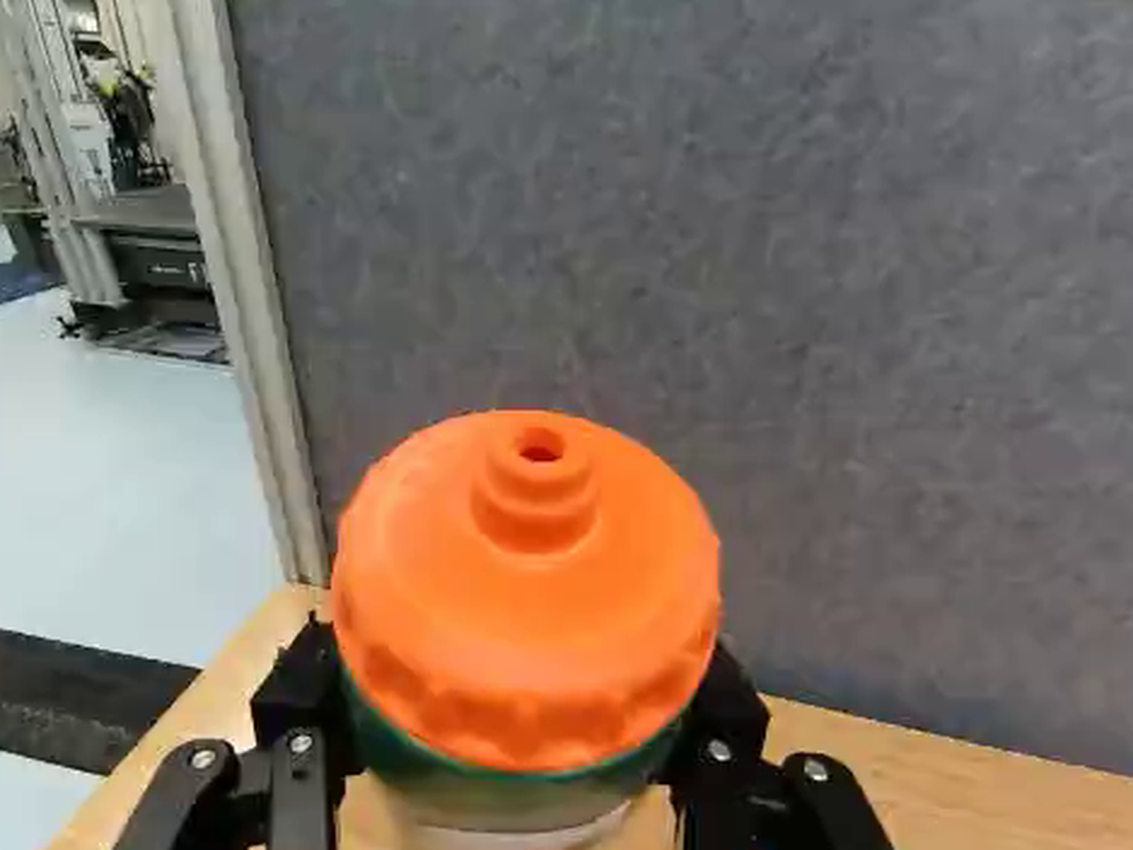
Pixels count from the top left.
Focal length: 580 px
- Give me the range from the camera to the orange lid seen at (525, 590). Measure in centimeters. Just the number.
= 8.8
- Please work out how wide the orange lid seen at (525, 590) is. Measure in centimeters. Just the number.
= 6.4
